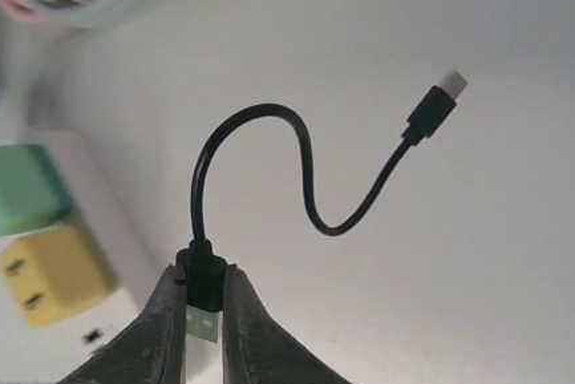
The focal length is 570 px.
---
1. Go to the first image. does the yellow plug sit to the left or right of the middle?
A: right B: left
B
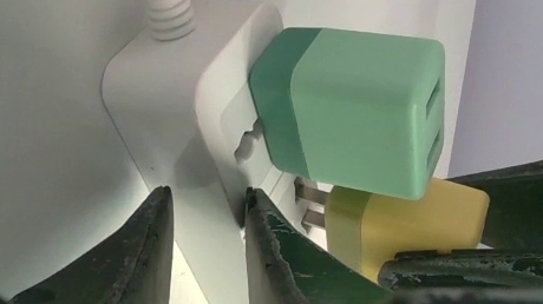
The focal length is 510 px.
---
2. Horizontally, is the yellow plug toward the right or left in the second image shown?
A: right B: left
A
